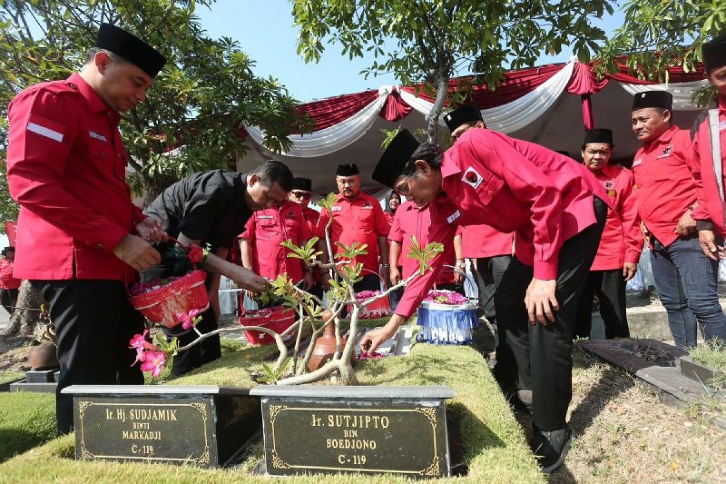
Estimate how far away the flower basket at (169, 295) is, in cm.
180.7
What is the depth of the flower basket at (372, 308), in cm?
333.4
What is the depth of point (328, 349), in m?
2.031
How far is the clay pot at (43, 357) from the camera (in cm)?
309.6
